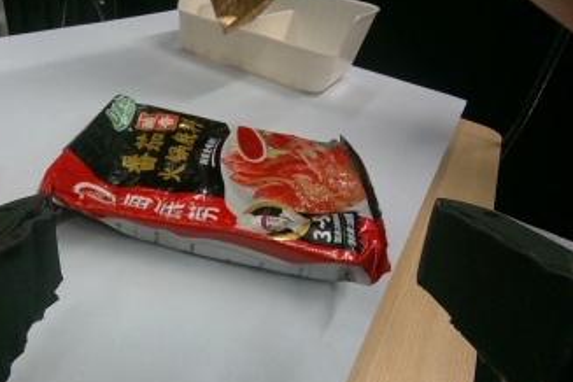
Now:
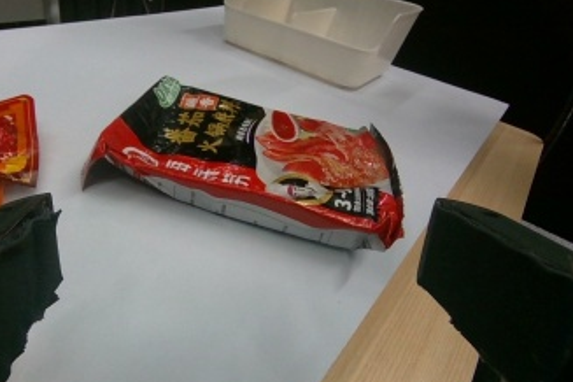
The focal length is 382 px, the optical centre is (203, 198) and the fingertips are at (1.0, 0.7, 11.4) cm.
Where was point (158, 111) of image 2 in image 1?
[112, 136]
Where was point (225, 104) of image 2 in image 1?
[185, 123]
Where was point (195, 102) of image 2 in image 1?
[153, 122]
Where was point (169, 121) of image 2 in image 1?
[125, 147]
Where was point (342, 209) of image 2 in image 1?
[322, 241]
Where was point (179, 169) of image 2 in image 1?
[139, 205]
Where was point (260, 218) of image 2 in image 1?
[233, 255]
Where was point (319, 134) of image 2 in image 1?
[289, 151]
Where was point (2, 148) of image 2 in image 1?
out of view
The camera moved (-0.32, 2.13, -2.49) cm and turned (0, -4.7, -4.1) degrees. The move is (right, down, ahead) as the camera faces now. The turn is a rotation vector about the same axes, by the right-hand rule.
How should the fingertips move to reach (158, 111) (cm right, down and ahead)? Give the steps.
Same point in image 1: (112, 136)
Lens distortion: small
With the camera's turn undone = (112, 136) rotated by (0, 4.7, 4.1) degrees = (149, 132)
Shift in y = 132 - 111 = 21 px
Pixels from centre = 132 - 198 = -66 px
Depth = (focal length × move down - pixels from centre × move ahead) / shift = (382 × 2.13 - (-66) × (-2.49)) / 21 = (813.66 - 164.34) / 21 = 649.32 / 21 = 30.9 cm
Right of the camera = (x - centre x) × depth / focal length = (158 - 203) × 30.9 / 382 = -3.6 cm
Down from the camera = (y - centre y) × depth / focal length = (111 - 198) × 30.9 / 382 = -7.0 cm
Offset = (right, down, depth) - fingertips = (-3.6, -7.0, 30.9) - (1.0, 0.7, 11.4) = (-4.6, -7.7, 19.5) cm
Would the fingertips close on that exact spot? no
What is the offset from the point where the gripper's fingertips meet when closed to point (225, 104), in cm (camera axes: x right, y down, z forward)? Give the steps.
Same point in image 1: (185, 123)
Lens distortion: small
With the camera's turn undone = (185, 123) rotated by (0, 4.7, 4.1) degrees = (222, 123)
Shift in y = 123 - 104 = 19 px
Pixels from centre = 123 - 198 = -75 px
Depth = (focal length × move down - pixels from centre × move ahead) / shift = (382 × 2.13 - (-75) × (-2.49)) / 19 = (813.66 - 186.75) / 19 = 626.91 / 19 = 33.0 cm
Right of the camera = (x - centre x) × depth / focal length = (225 - 203) × 33.0 / 382 = 1.9 cm
Down from the camera = (y - centre y) × depth / focal length = (104 - 198) × 33.0 / 382 = -8.1 cm
Offset = (right, down, depth) - fingertips = (1.9, -8.1, 33.0) - (1.0, 0.7, 11.4) = (0.9, -8.8, 21.6) cm
Would the fingertips close on that exact spot? no
